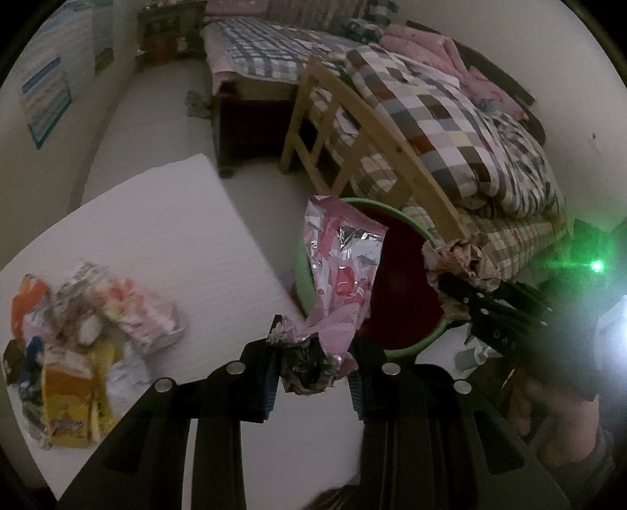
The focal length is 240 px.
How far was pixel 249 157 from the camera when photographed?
37.01 inches

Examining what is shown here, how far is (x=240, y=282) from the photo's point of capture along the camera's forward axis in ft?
0.930

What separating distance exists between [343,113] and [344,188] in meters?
0.251

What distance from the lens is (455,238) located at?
342 mm

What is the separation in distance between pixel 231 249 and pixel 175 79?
2.029 metres

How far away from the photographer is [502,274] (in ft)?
1.729

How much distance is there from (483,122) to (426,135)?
0.272 metres

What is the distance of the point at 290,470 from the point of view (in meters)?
0.197

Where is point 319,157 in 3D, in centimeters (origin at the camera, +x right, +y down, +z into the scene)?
(1.9, -34.2, 72.4)

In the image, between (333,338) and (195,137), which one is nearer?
(333,338)

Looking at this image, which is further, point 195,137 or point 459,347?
point 195,137

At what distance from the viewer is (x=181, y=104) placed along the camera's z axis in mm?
1108

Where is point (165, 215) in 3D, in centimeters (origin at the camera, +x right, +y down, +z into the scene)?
(-21.2, -7.0, 29.3)

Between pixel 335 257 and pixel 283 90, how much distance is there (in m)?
0.824

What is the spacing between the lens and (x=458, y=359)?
54.2cm

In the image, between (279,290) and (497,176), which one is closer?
(279,290)

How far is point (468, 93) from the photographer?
1183 millimetres

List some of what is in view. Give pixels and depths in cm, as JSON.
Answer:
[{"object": "white table", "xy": [164, 235], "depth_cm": 28.1}, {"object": "pink foil wrapper", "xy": [341, 270], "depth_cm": 14.9}, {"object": "green-rimmed bin", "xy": [408, 351], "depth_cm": 26.7}]
